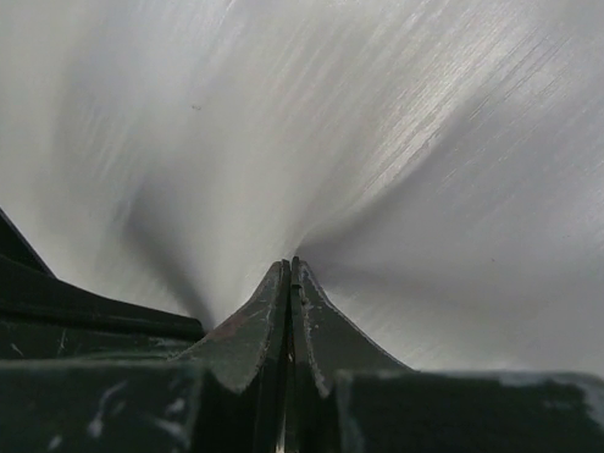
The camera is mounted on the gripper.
Tell me the distance between the camera and point column 283, row 204.
A. 26.1 cm B. 14.5 cm
-> B. 14.5 cm
Is point column 502, row 177 at a shallower depth than point column 14, row 66?
A. Yes B. No
-> A. Yes
Answer this for the image: point column 349, row 7 closer to the camera than point column 168, row 161?
A. Yes B. No
-> A. Yes
Estimate depth: point column 427, row 274.
A. 23.8 cm B. 12.9 cm
-> B. 12.9 cm
So how far away from us is point column 84, row 11 in this picture?
A. 7.3 cm B. 15.9 cm
-> B. 15.9 cm
Kindly provide the distance between point column 349, row 7 and point column 502, row 177.
A. 0.7 cm B. 2.8 cm C. 5.5 cm D. 1.4 cm
-> C. 5.5 cm
What is the Euclidean distance between point column 84, row 11 and point column 168, row 161?
A. 4.2 cm B. 5.9 cm
-> B. 5.9 cm
Based on this photo, what's the distance between point column 427, row 274 and point column 283, row 204?
A. 4.7 cm B. 18.1 cm C. 35.7 cm D. 9.2 cm
-> A. 4.7 cm
